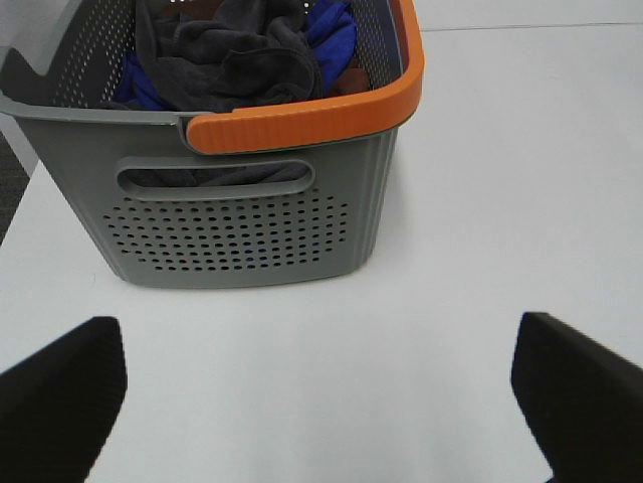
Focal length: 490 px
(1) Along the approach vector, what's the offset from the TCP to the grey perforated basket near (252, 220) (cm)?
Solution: 22.1 centimeters
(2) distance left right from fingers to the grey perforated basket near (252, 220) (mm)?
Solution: left 43 millimeters
